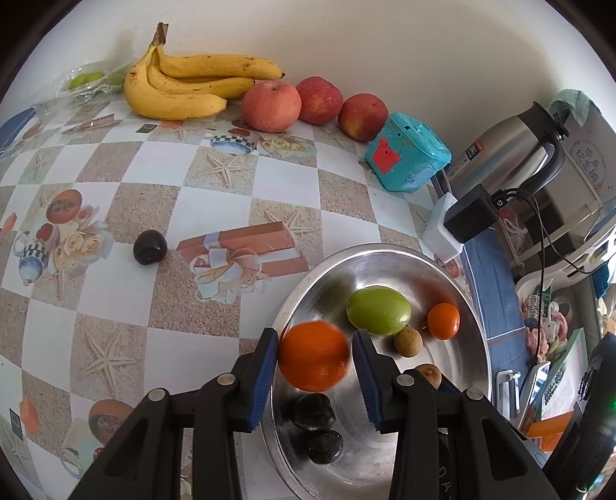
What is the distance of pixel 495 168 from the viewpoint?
0.962 feet

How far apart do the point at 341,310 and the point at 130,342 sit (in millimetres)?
162

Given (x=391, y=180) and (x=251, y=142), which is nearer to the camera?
(x=251, y=142)

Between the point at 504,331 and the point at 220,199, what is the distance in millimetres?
426

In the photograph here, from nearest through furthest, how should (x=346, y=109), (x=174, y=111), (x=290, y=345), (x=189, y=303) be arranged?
(x=290, y=345) → (x=189, y=303) → (x=174, y=111) → (x=346, y=109)

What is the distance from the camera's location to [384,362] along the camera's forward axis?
3.21 inches

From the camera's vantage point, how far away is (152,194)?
17.4cm

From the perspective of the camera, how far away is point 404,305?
0.548 ft

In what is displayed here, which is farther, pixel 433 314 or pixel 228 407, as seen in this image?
pixel 433 314

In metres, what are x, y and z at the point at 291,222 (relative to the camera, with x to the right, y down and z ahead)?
(-0.014, -0.025, 0.211)

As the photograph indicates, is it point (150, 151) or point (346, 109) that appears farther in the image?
point (346, 109)

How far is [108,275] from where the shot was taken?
0.434ft

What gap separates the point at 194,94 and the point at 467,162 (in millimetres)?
423

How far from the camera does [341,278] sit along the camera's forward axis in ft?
0.587

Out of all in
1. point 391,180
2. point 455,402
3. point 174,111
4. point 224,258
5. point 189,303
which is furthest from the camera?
point 391,180

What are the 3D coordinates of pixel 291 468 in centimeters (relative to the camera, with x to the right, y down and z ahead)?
(-1.0, 12.0, 9.0)

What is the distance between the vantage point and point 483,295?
0.912ft

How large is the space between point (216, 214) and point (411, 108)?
0.405 meters

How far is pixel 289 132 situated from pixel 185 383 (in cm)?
29.5

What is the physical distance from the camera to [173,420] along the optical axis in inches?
2.13

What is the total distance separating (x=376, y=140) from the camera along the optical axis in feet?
0.932

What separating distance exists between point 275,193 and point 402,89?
0.332 m

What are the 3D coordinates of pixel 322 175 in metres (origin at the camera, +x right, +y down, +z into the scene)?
(0.016, -0.083, 0.257)
